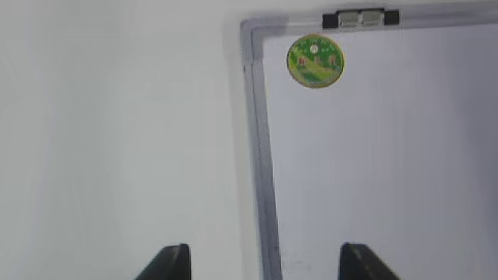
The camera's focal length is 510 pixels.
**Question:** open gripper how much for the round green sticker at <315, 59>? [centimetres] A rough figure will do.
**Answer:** 5cm

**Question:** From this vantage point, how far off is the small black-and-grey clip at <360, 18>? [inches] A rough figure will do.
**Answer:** Maybe 19in.

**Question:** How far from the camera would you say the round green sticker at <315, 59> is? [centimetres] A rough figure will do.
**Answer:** About 48cm from the camera.

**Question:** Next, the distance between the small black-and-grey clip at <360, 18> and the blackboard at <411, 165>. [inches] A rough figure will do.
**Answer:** The distance is about 6in.

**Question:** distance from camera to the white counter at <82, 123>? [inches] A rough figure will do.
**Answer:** About 18in.

